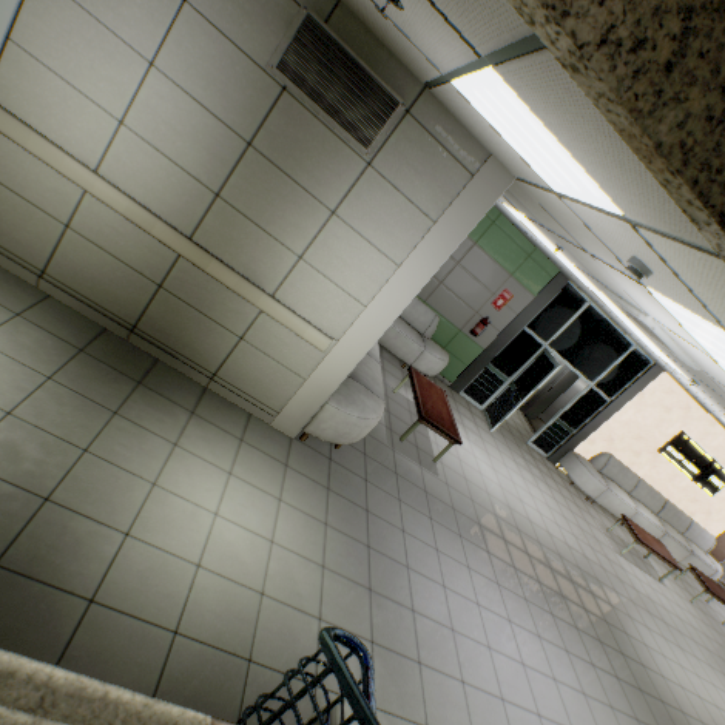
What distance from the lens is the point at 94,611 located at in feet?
8.95

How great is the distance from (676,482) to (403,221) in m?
11.8

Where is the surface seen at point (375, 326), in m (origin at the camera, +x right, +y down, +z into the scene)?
(0.14, -0.33, 4.74)

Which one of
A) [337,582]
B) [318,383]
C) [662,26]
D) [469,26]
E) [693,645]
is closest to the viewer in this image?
[662,26]

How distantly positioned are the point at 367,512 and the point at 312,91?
151 inches

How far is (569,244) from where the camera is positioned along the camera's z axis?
4.97 meters

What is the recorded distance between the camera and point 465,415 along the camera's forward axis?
9.95 meters

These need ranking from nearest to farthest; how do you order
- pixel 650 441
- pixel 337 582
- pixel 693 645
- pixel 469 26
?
pixel 469 26 < pixel 337 582 < pixel 693 645 < pixel 650 441

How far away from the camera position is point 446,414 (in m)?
7.48

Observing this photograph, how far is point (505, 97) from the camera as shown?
233 centimetres

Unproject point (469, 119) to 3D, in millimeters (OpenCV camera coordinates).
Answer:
(768, -1692, 3550)

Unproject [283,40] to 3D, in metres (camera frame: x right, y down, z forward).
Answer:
(-0.55, -2.31, 3.80)

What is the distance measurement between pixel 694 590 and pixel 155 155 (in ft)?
47.7

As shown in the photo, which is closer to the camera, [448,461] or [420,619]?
[420,619]

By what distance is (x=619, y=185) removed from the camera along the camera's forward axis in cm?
204

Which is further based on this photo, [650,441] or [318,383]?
[650,441]

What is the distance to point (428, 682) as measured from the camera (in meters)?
3.78

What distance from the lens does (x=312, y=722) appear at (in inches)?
95.6

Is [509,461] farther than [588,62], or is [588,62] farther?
[509,461]

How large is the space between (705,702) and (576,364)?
642 cm

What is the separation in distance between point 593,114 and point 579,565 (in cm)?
799

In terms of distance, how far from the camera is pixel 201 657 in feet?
9.42

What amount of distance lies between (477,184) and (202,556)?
3604 millimetres
